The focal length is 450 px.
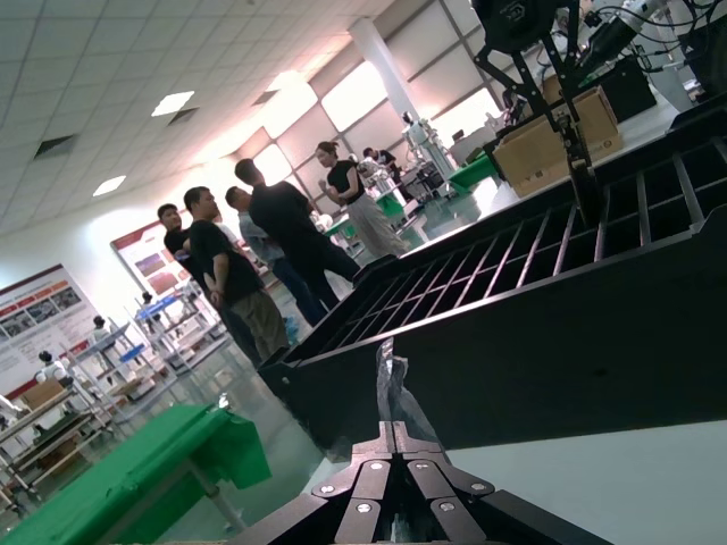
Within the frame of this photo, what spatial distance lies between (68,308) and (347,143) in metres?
5.052

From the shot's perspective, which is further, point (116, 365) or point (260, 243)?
point (116, 365)

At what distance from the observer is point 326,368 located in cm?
51.8

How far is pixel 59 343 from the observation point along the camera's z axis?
6.333m

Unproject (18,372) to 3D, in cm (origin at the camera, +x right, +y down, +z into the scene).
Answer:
(-467.0, 139.5, 600.1)

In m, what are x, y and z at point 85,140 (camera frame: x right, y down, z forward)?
(-3.500, -1.655, 5.598)

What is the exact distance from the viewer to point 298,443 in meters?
2.510

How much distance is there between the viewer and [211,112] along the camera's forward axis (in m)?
7.054

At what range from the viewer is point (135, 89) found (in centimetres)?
520.7

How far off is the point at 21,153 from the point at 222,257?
3.871 meters

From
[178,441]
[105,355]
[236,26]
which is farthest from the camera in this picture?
[105,355]

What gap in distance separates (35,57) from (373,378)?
4858 mm

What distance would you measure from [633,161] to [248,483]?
115.3 cm

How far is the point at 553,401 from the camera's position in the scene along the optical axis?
1.294ft

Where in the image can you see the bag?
(392,379)

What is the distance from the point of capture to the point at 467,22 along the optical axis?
648.4 cm

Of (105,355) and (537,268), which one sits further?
(105,355)

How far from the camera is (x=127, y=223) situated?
7.210 meters
